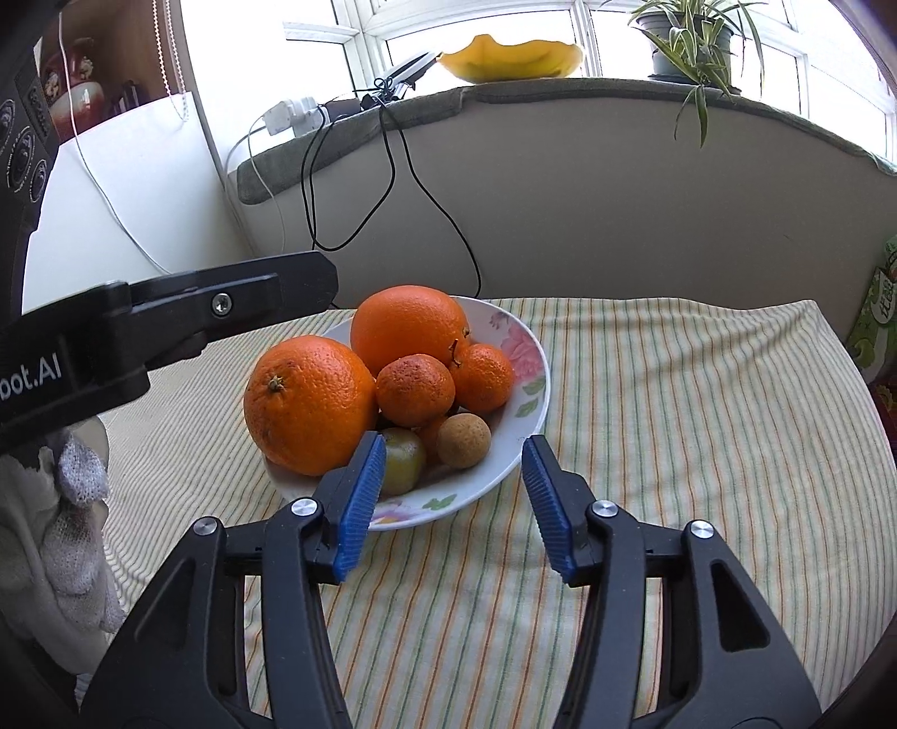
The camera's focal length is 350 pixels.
<question>For a two-finger grasp, how wide is the small orange fruit at pixel (415,388)?
[A] 1.7 cm [B] 3.7 cm</question>
<answer>B</answer>
<question>I want to know how far the tangerine at pixel (397,322) is from the white floral plate at pixel (443,492).
[A] 15.5 cm [B] 9.4 cm [C] 25.7 cm [D] 5.7 cm</question>
<answer>B</answer>
<question>Is the white floral plate farther from the camera than the tangerine at pixel (397,322), or is it the other way around?
[A] the tangerine [B] the white floral plate</question>
<answer>A</answer>
